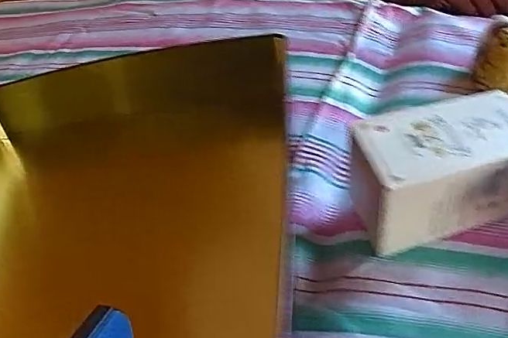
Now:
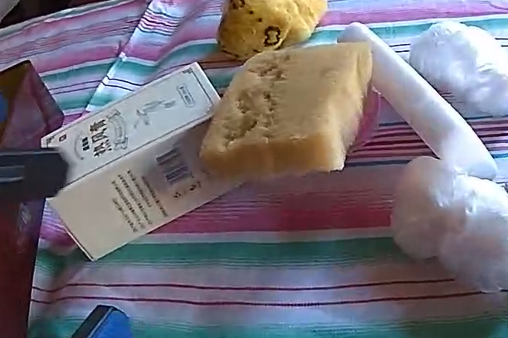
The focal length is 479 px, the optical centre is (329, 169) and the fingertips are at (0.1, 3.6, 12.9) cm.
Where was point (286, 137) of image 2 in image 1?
out of view
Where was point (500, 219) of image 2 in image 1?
out of view
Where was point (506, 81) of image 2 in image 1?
out of view
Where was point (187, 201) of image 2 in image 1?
[482, 216]
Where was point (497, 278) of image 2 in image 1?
out of view
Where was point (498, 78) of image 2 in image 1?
out of view
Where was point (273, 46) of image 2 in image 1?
out of view
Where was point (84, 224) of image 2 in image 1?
[400, 219]
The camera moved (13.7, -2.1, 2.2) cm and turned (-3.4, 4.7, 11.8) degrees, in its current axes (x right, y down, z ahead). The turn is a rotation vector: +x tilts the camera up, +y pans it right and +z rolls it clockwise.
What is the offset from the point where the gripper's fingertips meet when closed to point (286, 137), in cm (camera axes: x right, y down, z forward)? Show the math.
Same point in image 1: out of view, so can't triangulate
Depth ≈ 17.9 cm
Right of the camera = (x − centre x) × depth / focal length = (286 − 329) × 17.9 / 479 = -1.6 cm
Down from the camera = (y − centre y) × depth / focal length = (137 − 169) × 17.9 / 479 = -1.2 cm
Offset = (right, down, depth) − fingertips = (-1.6, -1.2, 17.9) − (0.1, 3.6, 12.9) = (-1.7, -4.8, 5.0) cm
If I closed now, would that point be between the fingertips? no
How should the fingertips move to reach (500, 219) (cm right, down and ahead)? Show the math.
Same point in image 1: out of view, so can't triangulate
Depth ≈ 17.5 cm
Right of the camera ≈ 6.6 cm
Down from the camera ≈ 1.9 cm
Offset = (right, down, depth) − fingertips = (6.6, 1.9, 17.5) − (0.1, 3.6, 12.9) = (6.5, -1.7, 4.6) cm
If I closed now, would that point be between the fingertips? no
